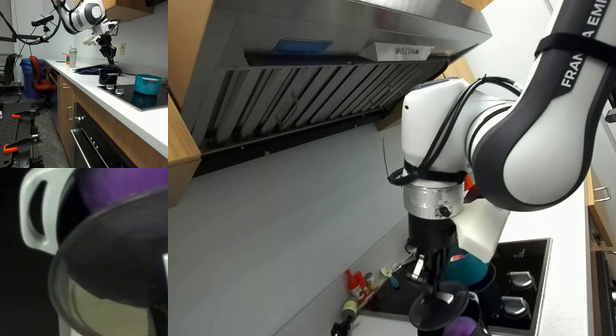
Behind the point at column 85, row 201, at a greater camera distance, sits the point at column 25, row 253, by 5 in.
The z-distance from the camera to the point at column 56, row 182 is 7 in.
In the comparison between the point at column 47, row 205 and the point at column 18, row 180, the closer to the camera is the point at column 47, row 205.
Judging by eye, the point at column 31, row 175 is 7 in from the camera.
The point at column 18, row 180 and the point at column 85, row 201 sit about 4 in from each other.
The point at column 12, row 245 lies at roughly 12 in from the camera.
